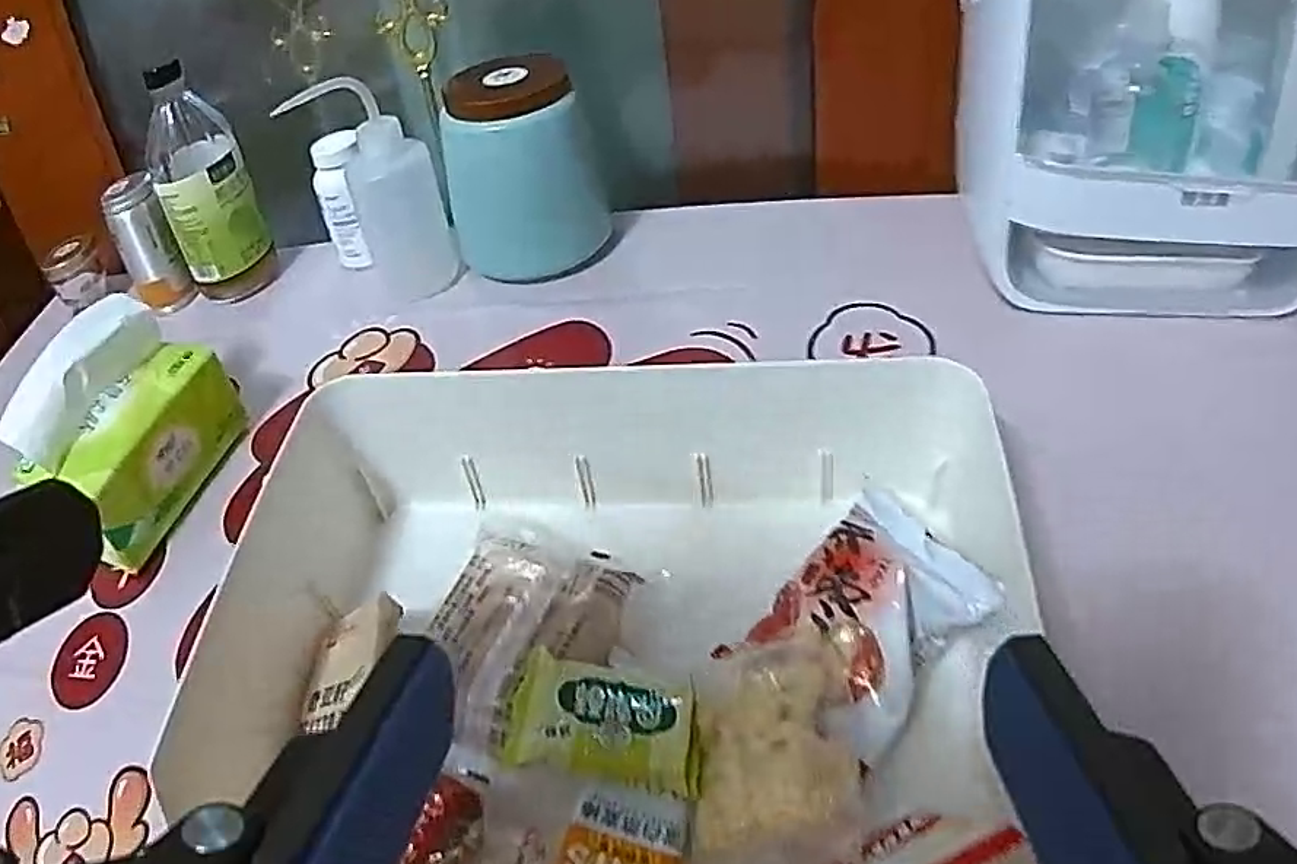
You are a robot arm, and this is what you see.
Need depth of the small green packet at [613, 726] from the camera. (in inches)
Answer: 12.3
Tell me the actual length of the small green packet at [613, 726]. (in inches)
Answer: 2.7
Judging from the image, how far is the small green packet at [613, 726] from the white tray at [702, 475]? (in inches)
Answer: 5.9
